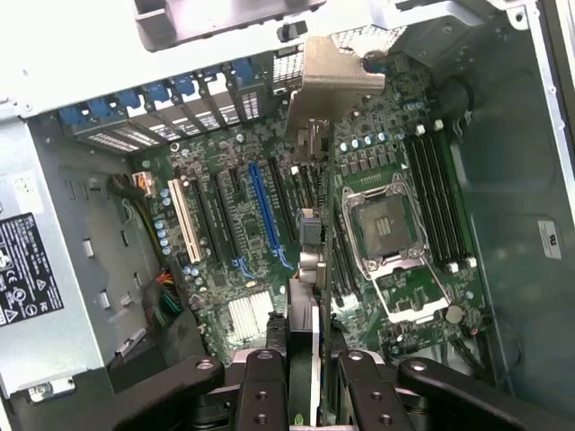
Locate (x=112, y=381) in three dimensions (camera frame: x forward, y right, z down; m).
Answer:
(0.227, -0.113, 0.105)

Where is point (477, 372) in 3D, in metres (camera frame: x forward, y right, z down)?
(0.401, 0.219, 0.175)

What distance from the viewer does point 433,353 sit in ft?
1.31

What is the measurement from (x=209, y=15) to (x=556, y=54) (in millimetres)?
315

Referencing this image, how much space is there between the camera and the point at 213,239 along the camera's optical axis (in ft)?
1.21

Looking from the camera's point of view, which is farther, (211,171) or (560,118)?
(211,171)

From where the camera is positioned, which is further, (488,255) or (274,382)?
(488,255)

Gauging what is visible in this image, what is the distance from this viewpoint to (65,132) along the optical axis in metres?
0.25

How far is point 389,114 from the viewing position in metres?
0.37

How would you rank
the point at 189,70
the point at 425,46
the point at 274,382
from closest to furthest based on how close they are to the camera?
the point at 274,382
the point at 189,70
the point at 425,46

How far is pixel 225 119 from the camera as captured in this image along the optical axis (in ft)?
1.09

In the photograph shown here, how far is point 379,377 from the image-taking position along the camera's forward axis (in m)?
0.10

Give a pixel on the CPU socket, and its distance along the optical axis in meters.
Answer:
(386, 224), 0.376 meters

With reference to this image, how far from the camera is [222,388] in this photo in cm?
9.6

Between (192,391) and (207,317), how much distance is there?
29.6 centimetres

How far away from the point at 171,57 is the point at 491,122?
26.0 cm

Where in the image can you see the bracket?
(337, 75)

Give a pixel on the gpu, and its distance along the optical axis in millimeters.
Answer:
(305, 323), 133 millimeters

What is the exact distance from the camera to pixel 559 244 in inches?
10.38

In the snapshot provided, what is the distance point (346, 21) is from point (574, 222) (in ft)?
0.65
